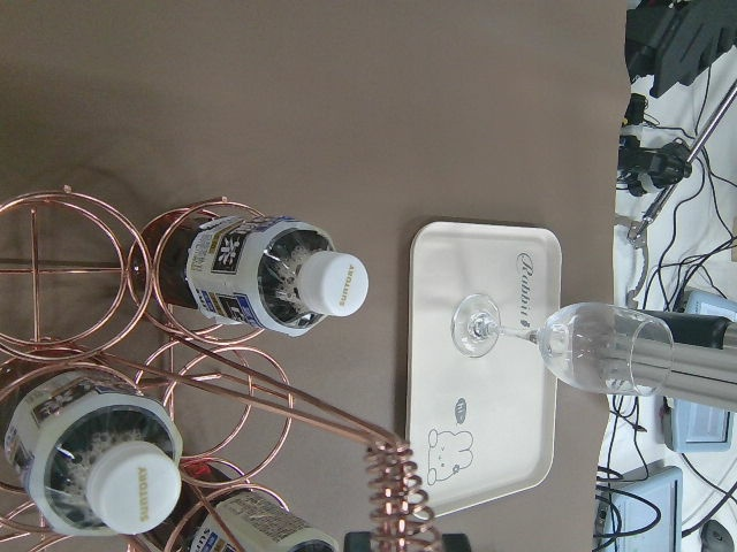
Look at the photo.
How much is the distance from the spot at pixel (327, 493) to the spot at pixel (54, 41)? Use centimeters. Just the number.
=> 42.6
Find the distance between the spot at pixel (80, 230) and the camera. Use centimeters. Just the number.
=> 38.0
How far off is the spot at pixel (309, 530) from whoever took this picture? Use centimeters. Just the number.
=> 29.3
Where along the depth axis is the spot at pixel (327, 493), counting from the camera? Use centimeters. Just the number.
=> 50.0
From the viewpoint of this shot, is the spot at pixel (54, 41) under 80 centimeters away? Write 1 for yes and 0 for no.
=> 1
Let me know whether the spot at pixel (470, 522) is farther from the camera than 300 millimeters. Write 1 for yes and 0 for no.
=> 1
